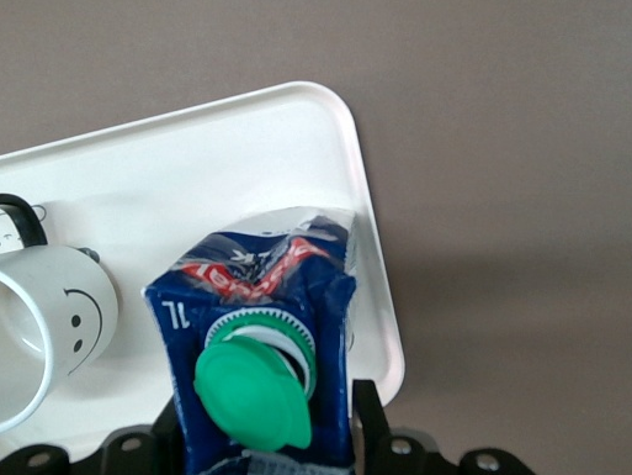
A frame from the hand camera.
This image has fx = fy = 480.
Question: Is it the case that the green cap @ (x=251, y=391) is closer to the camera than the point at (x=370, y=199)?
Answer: Yes

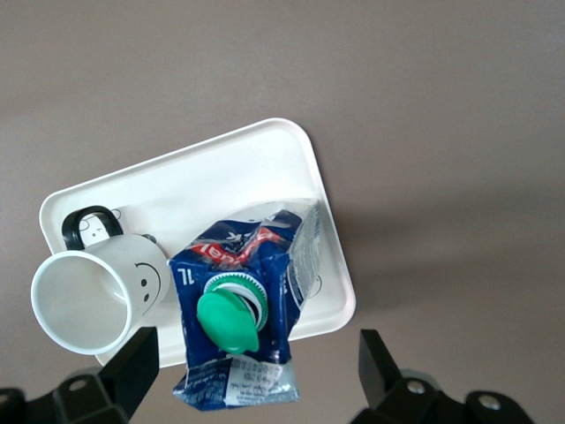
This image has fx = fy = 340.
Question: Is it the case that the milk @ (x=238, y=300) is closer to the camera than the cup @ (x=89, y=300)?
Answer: Yes

